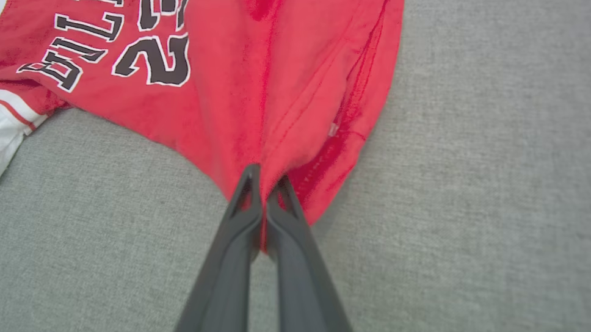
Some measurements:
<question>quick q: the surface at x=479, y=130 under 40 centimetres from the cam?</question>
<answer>Yes</answer>
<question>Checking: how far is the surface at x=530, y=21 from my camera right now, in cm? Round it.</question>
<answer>Around 18 centimetres.</answer>
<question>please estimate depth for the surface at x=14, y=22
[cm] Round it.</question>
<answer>I'd estimate 22 centimetres.</answer>
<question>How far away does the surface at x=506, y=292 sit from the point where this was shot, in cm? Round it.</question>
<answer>It's roughly 12 centimetres from the lens.</answer>
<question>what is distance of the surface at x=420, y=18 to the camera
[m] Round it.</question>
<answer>Close to 0.19 metres.</answer>
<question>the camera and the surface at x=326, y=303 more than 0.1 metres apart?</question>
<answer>No</answer>
